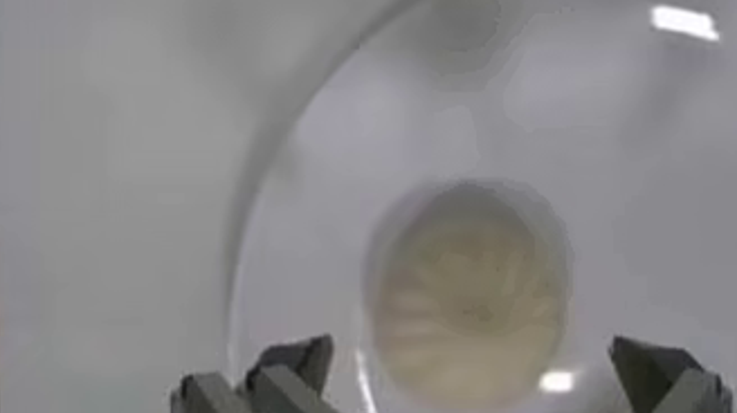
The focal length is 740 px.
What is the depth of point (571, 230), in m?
0.324
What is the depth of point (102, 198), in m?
0.317
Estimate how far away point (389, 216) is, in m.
0.315
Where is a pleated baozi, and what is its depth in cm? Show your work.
Location: (466, 290)
Edges: (371, 314), (562, 314)
Span in the image = 562 - 371 = 191 px
Actual span: about 8.4 cm
Distance from the camera = focal length * actual span / span in the image = 740 * 8.4 / 191 = 32.5 cm
